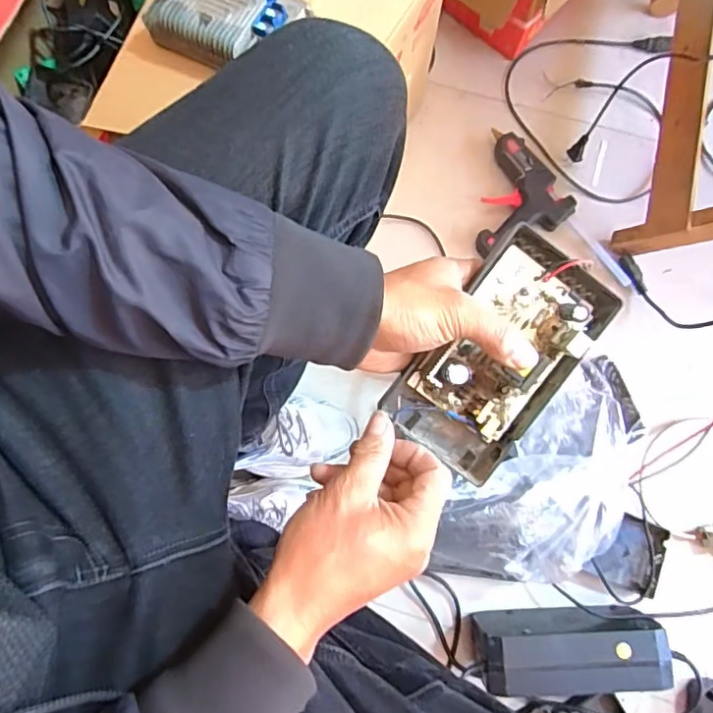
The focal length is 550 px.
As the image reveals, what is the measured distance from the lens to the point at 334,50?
1.162 feet

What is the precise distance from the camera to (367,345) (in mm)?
352

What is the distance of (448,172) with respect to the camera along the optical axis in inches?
34.22

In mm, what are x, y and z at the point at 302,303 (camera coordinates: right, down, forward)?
(-32, -31, 327)

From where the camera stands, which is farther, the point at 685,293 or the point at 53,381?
the point at 685,293

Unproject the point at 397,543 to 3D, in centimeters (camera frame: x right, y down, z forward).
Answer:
(2.4, 10.8, 32.0)

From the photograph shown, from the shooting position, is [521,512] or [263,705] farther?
[521,512]

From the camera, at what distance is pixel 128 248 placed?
11.03 inches

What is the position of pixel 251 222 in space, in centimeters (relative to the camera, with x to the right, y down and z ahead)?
(-6.0, -7.7, 31.9)

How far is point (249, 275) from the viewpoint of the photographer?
0.31 metres

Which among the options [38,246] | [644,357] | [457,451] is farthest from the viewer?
[644,357]

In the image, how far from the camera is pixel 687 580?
72.4 cm

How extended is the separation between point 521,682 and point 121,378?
0.56 metres

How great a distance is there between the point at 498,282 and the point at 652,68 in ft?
2.23

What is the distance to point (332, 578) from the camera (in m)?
0.31

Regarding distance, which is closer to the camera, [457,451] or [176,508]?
[176,508]

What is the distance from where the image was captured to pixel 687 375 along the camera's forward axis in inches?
31.33

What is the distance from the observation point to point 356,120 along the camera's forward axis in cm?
35.5

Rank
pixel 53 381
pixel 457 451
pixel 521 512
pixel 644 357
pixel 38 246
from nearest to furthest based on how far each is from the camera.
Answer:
pixel 38 246
pixel 53 381
pixel 457 451
pixel 521 512
pixel 644 357

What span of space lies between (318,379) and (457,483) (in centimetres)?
26.0

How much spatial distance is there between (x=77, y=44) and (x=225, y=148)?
54.7 cm

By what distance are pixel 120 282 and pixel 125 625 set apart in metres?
0.21

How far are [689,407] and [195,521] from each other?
0.71 metres
